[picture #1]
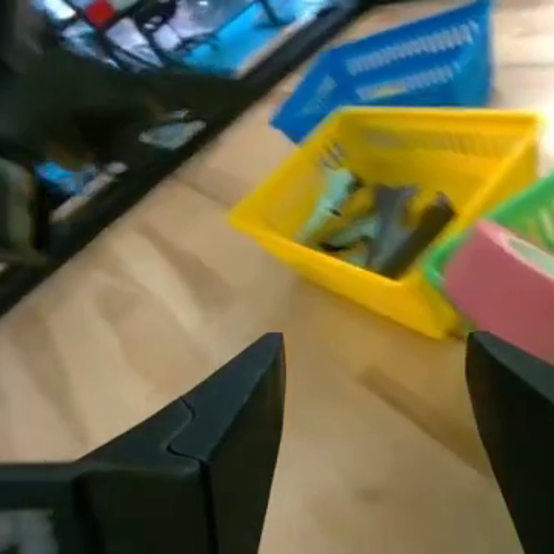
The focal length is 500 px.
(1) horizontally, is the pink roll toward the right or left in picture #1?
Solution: right
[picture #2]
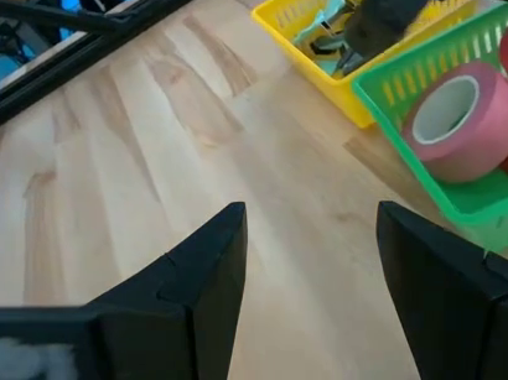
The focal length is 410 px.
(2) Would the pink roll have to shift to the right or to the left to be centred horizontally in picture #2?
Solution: left
